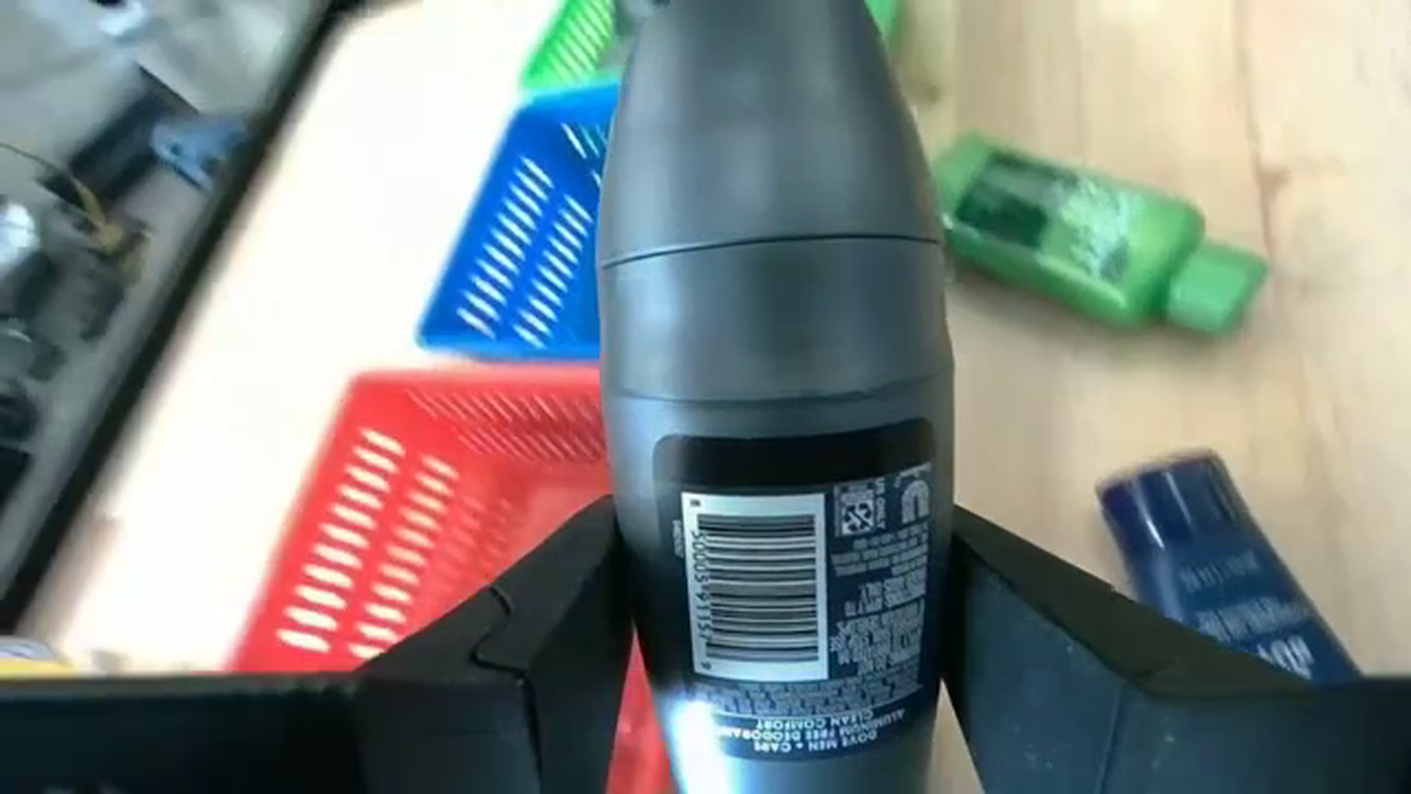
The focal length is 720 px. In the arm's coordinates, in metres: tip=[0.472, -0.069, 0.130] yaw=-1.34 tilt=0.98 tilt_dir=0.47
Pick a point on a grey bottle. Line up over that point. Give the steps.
Grey bottle: pixel (772, 376)
Spot straight below the gripper: (777, 527)
Gap right in the picture ≈ 0.011 m
Gap up in the picture ≈ -0.002 m
Picture right, in the arm's axes = (cos(yaw), sin(yaw)) = (cos(-1.34), sin(-1.34)) = (0.229, -0.973)
Picture up, in the arm's axes = (-sin(yaw), cos(yaw)) = (0.973, 0.229)
Move = gap right * picture right + gap up * picture up = 0.011 * (0.229, -0.973) + (-0.002) * (0.973, 0.229) = (0.001, -0.011) m
Goal = tip + move = (0.472, -0.069) + (0.001, -0.011) = (0.473, -0.080) m
Length of the move = sqrt(0.001^2 + (-0.011)^2) = 0.011 m
Lined up before moving (within 0.02 m)? 0.011 < 0.02, so yes
